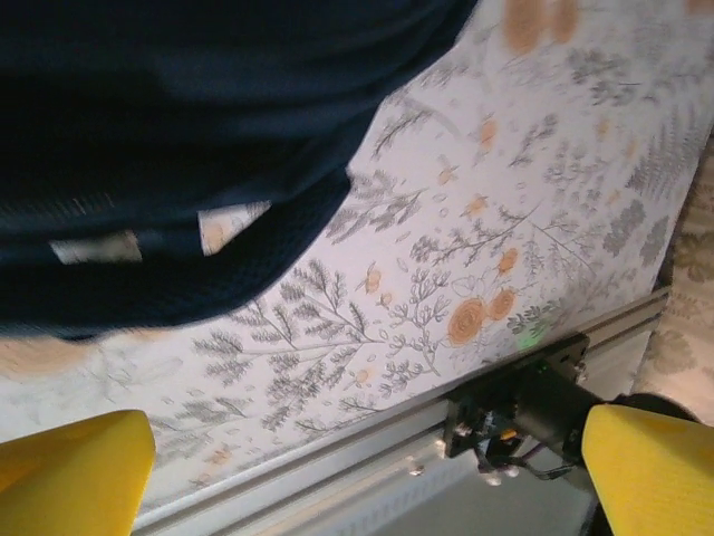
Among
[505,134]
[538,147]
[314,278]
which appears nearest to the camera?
[314,278]

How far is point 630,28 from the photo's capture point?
0.317 metres

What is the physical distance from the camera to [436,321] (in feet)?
1.011

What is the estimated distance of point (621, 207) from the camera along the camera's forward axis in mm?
410

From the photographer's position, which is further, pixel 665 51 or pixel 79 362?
pixel 665 51

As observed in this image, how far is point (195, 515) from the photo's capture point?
0.793 feet

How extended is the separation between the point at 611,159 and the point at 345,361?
28.7 centimetres

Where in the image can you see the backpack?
(166, 134)

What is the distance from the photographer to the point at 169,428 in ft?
0.706

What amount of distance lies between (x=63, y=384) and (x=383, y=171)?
178 millimetres

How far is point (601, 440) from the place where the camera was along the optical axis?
8.8 cm

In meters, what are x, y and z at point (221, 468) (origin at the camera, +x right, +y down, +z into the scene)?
(-0.079, 0.113, 0.244)

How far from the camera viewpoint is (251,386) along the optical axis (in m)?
0.235

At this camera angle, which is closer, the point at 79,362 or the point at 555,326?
the point at 79,362

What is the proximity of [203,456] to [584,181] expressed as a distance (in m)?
0.341

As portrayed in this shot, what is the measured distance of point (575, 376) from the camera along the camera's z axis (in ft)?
1.513

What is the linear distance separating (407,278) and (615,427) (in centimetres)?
19.4

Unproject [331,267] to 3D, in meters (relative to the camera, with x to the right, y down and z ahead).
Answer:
(-0.016, -0.001, 0.238)

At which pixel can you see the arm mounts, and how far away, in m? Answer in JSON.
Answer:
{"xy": [524, 408], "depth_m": 0.378}
